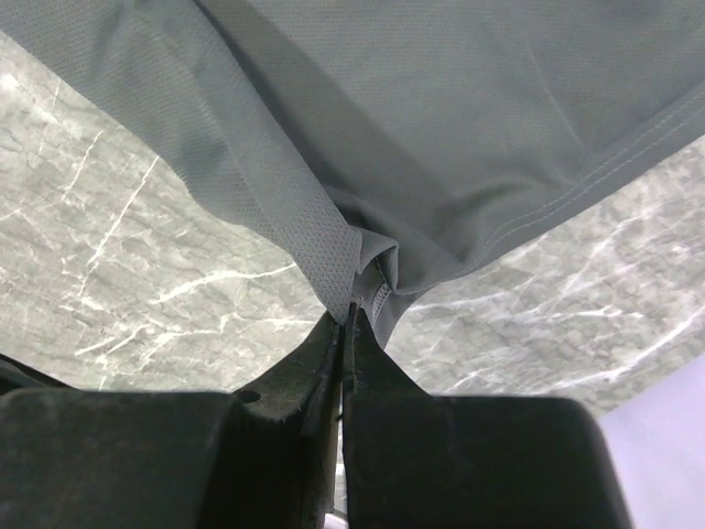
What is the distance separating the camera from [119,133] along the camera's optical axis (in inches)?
6.88

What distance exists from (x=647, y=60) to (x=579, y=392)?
0.658 feet

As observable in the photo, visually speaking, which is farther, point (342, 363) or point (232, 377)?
point (232, 377)

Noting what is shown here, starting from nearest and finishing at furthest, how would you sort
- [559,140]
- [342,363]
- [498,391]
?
[342,363] < [559,140] < [498,391]

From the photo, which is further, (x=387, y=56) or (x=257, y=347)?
(x=257, y=347)

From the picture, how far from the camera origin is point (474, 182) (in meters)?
0.20

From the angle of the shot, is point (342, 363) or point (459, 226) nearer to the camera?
point (342, 363)

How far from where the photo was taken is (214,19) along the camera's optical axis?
0.16m

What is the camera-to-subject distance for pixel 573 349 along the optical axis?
0.26 m

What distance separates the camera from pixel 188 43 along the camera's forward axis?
0.15 metres

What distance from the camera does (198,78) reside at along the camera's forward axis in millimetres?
158

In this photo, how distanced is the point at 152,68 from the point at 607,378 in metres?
0.30

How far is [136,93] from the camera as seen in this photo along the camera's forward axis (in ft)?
0.54

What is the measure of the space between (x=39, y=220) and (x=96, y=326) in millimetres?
60

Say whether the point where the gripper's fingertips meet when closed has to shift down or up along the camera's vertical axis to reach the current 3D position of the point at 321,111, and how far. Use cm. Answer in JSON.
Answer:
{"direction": "up", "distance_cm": 8.0}

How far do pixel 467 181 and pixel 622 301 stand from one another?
12.8 cm

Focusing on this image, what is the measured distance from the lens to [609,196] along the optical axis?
0.692 feet

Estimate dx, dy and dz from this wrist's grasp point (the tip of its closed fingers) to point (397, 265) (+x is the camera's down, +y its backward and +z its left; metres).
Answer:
(-0.017, -0.053, -0.022)

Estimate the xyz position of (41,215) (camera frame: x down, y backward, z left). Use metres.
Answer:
(-0.021, -0.188, 0.141)

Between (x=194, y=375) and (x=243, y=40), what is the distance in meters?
0.17

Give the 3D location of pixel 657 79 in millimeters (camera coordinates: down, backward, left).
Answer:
(-77, -182, -126)

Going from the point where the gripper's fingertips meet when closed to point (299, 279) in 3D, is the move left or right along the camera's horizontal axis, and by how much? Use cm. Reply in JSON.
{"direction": "left", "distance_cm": 2.6}

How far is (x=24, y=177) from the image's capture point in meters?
0.18

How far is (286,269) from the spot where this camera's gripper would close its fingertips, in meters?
0.07

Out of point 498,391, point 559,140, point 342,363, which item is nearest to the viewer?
point 342,363

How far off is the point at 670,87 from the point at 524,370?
16.7 cm

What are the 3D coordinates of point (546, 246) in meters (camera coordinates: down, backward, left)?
(-0.008, -0.222, -0.096)
